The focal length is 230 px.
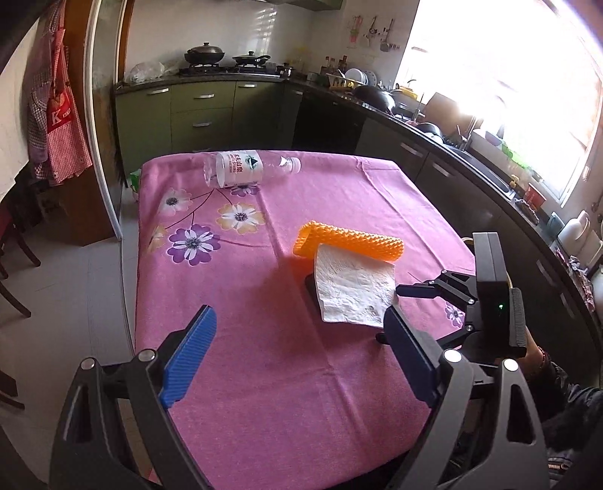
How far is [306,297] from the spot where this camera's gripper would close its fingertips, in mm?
137

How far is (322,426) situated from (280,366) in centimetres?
7.3

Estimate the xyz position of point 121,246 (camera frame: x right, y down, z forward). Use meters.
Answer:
(-1.036, -0.005, 1.064)

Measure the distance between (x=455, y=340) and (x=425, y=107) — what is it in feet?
5.157

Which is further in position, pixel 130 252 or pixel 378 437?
pixel 130 252

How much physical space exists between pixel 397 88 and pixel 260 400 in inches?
72.79

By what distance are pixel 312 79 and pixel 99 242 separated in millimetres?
2122

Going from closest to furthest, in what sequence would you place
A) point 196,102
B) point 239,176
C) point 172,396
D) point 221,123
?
point 172,396 < point 239,176 < point 196,102 < point 221,123

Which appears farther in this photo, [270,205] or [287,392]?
[270,205]

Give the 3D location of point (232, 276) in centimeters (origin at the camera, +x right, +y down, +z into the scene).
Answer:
(-7.9, 3.4, 26.5)

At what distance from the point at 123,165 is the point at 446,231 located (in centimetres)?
191.4

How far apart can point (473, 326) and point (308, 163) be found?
43.5cm

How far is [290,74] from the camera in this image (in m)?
1.612

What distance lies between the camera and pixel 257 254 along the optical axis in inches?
11.66

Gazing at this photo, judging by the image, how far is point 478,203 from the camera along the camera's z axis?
70.5cm

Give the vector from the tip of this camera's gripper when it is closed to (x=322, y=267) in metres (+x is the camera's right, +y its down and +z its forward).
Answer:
(0.024, -0.014, 0.112)

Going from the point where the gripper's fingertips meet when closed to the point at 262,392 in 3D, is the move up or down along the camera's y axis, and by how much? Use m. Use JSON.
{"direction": "down", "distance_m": 0.098}

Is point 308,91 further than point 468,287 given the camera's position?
Yes

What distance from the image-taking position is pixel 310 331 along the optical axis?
237 millimetres

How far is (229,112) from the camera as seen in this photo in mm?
1480

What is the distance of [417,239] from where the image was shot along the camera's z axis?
0.397 m

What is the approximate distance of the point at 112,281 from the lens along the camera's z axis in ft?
2.988

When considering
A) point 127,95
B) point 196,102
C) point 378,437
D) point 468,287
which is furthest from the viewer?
point 196,102

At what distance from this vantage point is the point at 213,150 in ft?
5.383

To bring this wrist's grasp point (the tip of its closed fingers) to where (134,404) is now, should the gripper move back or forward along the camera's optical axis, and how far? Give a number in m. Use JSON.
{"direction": "back", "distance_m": 0.086}

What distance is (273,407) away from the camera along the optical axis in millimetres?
173

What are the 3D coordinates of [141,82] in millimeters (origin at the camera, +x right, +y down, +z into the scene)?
(-1084, -1133, 1002)
